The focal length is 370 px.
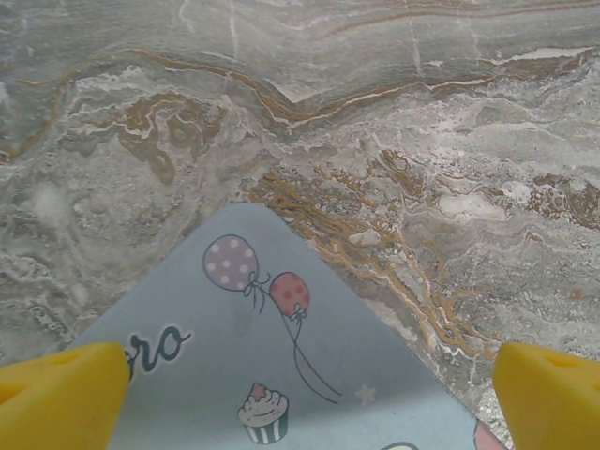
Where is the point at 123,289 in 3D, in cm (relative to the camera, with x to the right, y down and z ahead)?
(-8.8, 3.1, 17.7)

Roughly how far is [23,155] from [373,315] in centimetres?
18.7

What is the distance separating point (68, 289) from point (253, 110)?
129 millimetres

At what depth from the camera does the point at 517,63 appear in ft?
0.73

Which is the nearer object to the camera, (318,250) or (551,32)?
(318,250)

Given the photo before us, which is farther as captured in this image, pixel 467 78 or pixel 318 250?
pixel 467 78

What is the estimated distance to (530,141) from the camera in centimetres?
21.5

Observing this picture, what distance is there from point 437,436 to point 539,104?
0.20m

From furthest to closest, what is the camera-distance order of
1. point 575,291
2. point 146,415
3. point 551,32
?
point 551,32
point 575,291
point 146,415

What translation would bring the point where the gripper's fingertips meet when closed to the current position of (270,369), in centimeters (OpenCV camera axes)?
(-1.1, 0.7, 1.3)

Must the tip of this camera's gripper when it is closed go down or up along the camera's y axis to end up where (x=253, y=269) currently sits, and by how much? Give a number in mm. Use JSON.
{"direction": "up", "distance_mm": 22}

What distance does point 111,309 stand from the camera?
0.10 meters

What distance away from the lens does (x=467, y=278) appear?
197 mm

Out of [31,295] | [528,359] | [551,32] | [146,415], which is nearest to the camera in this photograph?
[528,359]

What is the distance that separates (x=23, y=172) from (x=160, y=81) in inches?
3.24

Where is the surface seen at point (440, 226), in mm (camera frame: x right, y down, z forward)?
(74, 0, 200)

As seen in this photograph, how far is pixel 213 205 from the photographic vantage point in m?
0.19

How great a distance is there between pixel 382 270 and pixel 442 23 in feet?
0.51

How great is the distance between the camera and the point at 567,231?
20.8 centimetres

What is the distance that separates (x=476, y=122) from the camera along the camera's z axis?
21.3cm

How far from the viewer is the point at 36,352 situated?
16.8 cm

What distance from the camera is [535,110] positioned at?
21.9 cm

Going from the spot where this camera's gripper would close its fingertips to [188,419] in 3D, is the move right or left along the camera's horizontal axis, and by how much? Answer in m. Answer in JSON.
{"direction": "left", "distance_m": 0.033}

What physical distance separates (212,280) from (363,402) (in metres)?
0.06

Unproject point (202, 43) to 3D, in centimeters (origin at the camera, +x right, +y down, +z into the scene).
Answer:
(-5.6, -10.1, 20.3)

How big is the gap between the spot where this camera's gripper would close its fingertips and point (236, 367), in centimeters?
2.5

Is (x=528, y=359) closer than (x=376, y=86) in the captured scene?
Yes
